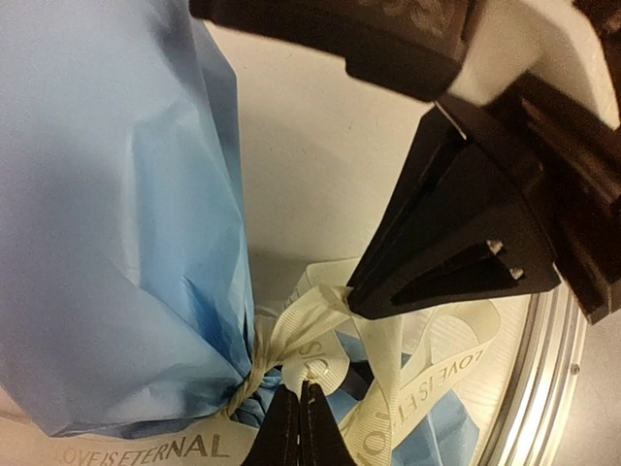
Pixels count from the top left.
(1) I want to know how far the paper at pixel <116, 194> is from the camera.
Solution: Around 6.2 cm
(2) If I drew a straight line from the spot at pixel <492, 151> to the paper at pixel <116, 194>, how long would it be?
Solution: Around 8.6 cm
(3) What's the z-distance of the spot at pixel <403, 302> from the camera?
Solution: Around 11.0 cm
